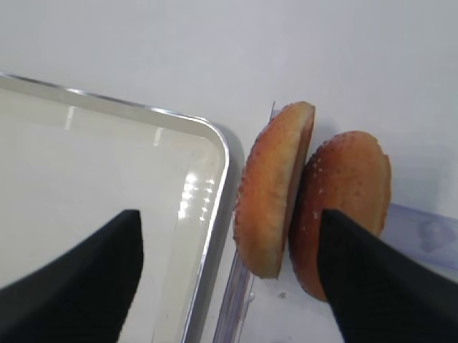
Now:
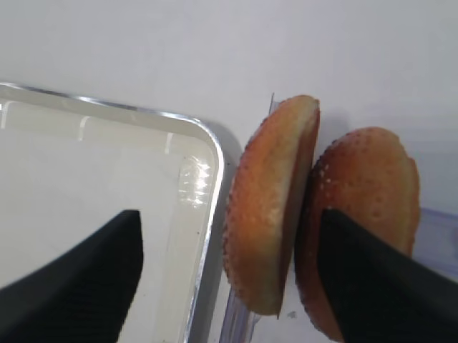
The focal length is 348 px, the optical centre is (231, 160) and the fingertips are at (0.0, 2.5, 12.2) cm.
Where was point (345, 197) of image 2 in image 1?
[333, 182]
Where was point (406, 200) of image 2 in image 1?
[381, 184]
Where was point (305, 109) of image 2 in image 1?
[305, 112]
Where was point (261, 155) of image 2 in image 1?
[271, 144]
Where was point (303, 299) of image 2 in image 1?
[296, 268]
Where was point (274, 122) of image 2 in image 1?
[281, 120]
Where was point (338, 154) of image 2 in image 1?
[329, 150]
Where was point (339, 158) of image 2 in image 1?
[329, 153]
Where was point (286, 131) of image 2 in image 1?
[291, 127]
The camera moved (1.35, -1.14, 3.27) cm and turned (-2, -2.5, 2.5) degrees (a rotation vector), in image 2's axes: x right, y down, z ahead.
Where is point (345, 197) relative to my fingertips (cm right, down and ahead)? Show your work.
Match in image 1: (333, 182)
Lens distortion: small
Without the rotation = (333, 182) rotated by (2, 2.5, -2.5) degrees = (350, 165)
Disparity in y = 165 − 197 = -32 px
Pixels from centre = 165 − 160 = 5 px
Depth = (focal length × move down − pixels from centre × move ahead) ÷ disparity = (348 × (-1.14) − 5 × 3.27) ÷ (-32) = (-396.72 − 16.35) ÷ (-32) = -413.07 ÷ (-32) = 12.9 cm
Right of the camera = (x − centre x) × depth ÷ focal length = (345 − 231) × 12.9 ÷ 348 = 4.2 cm
Down from the camera = (y − centre y) × depth ÷ focal length = (197 − 160) × 12.9 ÷ 348 = 1.4 cm
From the fingertips = (right, down, depth) − fingertips = (4.2, 1.4, 12.9) − (0.0, 2.5, 12.2) = (4.2, -1.1, 0.7) cm
Between the fingers? maybe
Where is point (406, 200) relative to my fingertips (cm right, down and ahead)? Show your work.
Match in image 1: (381, 184)
Lens distortion: small
Without the rotation = (381, 184) rotated by (2, 2.5, -2.5) degrees = (400, 165)
Disparity in y = 165 − 200 = -35 px
Pixels from centre = 165 − 160 = 5 px
Depth = (focal length × move down − pixels from centre × move ahead) ÷ disparity = (348 × (-1.14) − 5 × 3.27) ÷ (-35) = (-396.72 − 16.35) ÷ (-35) = -413.07 ÷ (-35) = 11.8 cm
Right of the camera = (x − centre x) × depth ÷ focal length = (406 − 231) × 11.8 ÷ 348 = 5.9 cm
Down from the camera = (y − centre y) × depth ÷ focal length = (200 − 160) × 11.8 ÷ 348 = 1.4 cm
From the fingertips = (right, down, depth) − fingertips = (5.9, 1.4, 11.8) − (0.0, 2.5, 12.2) = (5.9, -1.1, -0.4) cm
Between the fingers? no
